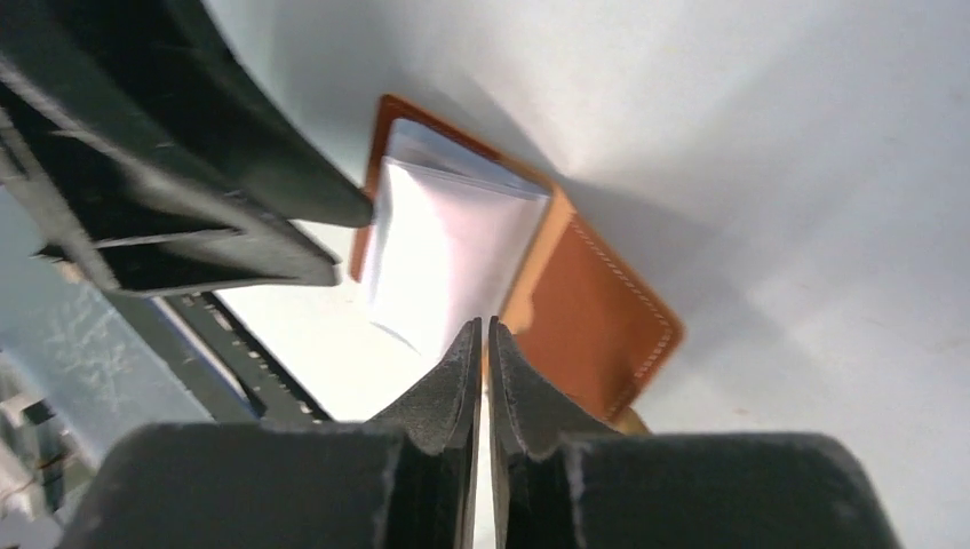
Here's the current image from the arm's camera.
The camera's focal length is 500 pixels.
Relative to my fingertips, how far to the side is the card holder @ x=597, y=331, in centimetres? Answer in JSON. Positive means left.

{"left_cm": -4.5}

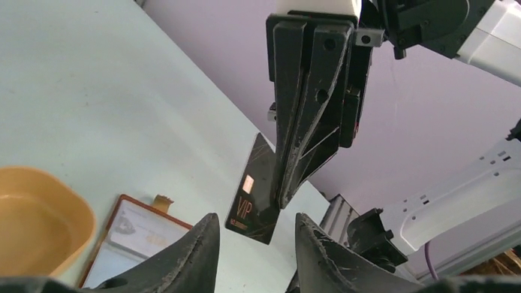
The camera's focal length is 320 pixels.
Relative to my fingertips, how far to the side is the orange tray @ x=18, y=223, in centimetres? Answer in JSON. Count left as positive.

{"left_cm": 22.3}

